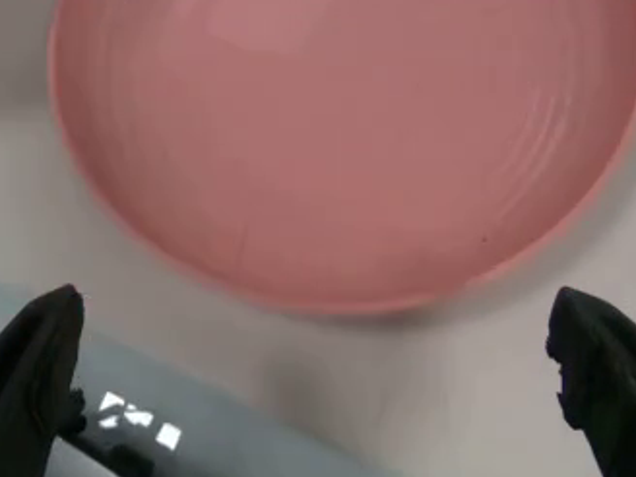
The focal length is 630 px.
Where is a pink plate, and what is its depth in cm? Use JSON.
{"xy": [348, 117], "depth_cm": 19.4}
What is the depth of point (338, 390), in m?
0.184
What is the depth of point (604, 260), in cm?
17.7
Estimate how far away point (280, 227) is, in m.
0.188
